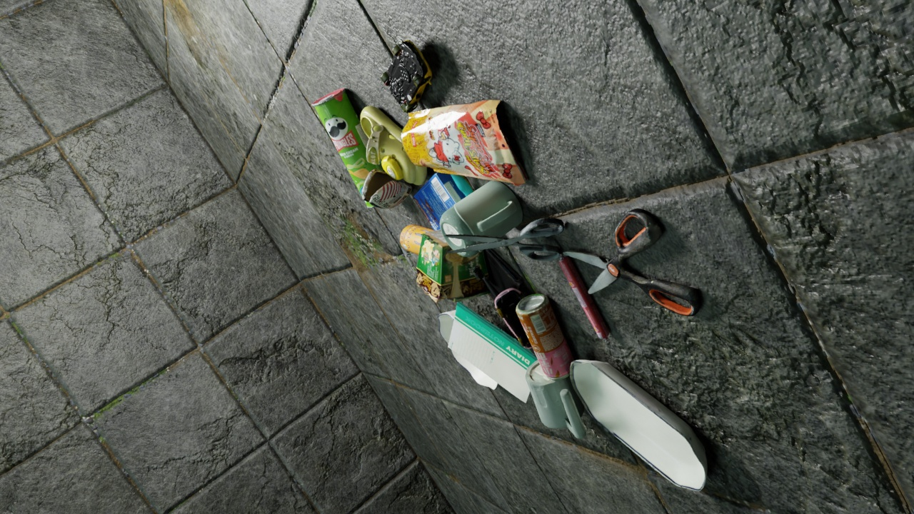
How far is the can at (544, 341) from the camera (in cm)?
110.7
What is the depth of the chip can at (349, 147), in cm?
130.9
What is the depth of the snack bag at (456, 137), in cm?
96.8
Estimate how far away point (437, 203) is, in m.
1.166
